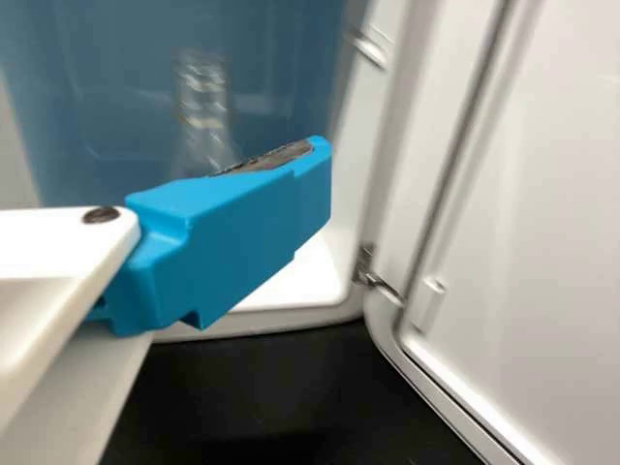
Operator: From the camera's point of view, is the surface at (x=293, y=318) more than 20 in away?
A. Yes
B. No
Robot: B
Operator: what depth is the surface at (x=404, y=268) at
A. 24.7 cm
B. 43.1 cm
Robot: A
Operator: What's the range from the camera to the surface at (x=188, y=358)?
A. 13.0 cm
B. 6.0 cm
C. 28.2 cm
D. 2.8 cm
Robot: C
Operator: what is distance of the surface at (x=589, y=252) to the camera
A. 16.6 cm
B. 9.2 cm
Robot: A
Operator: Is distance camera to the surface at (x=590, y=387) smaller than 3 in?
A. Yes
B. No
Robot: B
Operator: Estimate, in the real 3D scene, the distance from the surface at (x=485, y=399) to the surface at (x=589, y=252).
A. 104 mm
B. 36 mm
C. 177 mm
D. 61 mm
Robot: A
